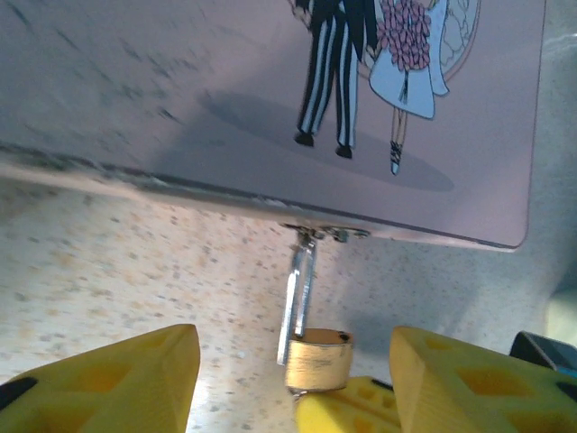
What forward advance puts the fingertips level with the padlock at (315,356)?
1.7 in

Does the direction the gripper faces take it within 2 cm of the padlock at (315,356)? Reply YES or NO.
NO

